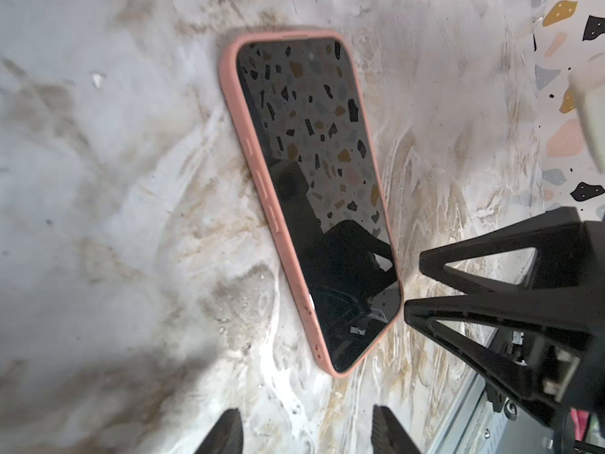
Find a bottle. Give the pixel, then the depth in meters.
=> This image doesn't seem to have a bottle in it.
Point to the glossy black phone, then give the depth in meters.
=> (x=316, y=170), 0.14m
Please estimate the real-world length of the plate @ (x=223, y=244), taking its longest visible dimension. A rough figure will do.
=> There isn't a plate in this view.
